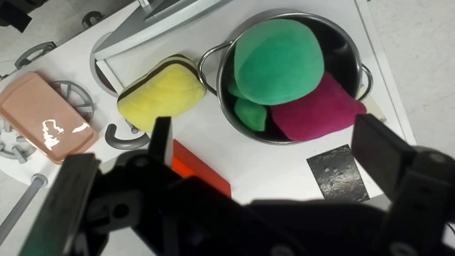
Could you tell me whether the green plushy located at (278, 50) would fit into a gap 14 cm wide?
yes

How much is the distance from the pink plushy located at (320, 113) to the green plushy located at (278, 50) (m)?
0.075 m

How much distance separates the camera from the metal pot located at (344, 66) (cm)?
28.5 cm

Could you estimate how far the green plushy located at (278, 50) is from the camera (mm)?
226 mm

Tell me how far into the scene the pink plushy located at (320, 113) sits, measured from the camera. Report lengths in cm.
26.7 cm

